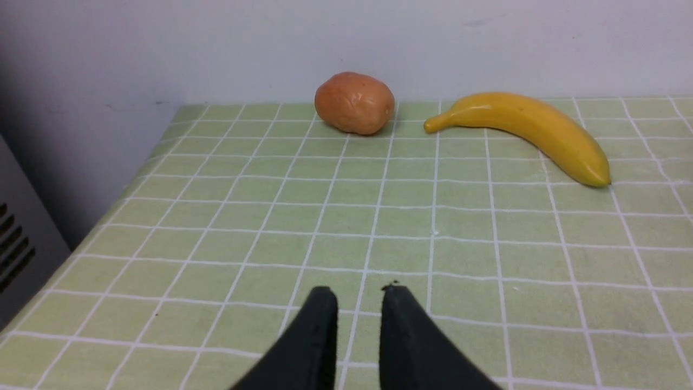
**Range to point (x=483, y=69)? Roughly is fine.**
The depth is 21 inches.

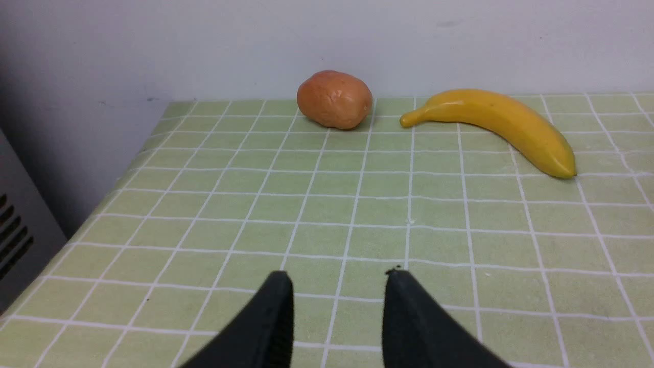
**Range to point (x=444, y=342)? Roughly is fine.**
The depth is 3 inches.

